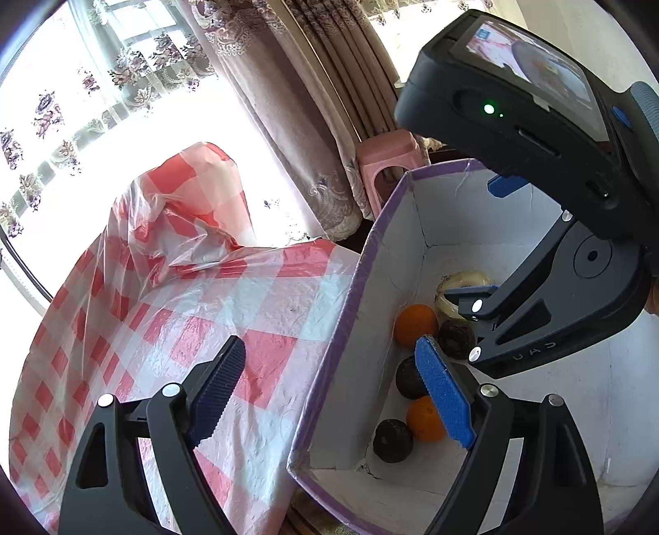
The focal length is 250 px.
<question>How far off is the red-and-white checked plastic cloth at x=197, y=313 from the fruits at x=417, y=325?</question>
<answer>The 3D distance between the fruits at x=417, y=325 and the red-and-white checked plastic cloth at x=197, y=313 comes to 9.1 in.</answer>
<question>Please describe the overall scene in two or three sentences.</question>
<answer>An open white container with purple edging holds orange, dark and pale yellow fruit-like items, and black gripper jaws with blue pads extend around it. A red-and-white checked plastic sheet lies to its left. Behind them are a bright window with floral sheer fabric, heavy patterned curtains and a pink stool-like object.</answer>
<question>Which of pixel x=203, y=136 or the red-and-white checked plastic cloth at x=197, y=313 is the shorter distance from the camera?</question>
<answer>Of pixel x=203, y=136 and the red-and-white checked plastic cloth at x=197, y=313, nearest the camera position is the red-and-white checked plastic cloth at x=197, y=313.</answer>
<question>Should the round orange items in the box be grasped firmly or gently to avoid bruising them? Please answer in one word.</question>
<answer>Gently</answer>
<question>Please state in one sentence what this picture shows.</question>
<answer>The picture shows black gripper devices with blue pads around an open white box with purple edges that holds several round, fruit-like items, next to a red-and-white checked plastic sheet.</answer>
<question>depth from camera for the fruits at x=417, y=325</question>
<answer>The camera sees the fruits at x=417, y=325 at a depth of 8.7 in.</answer>
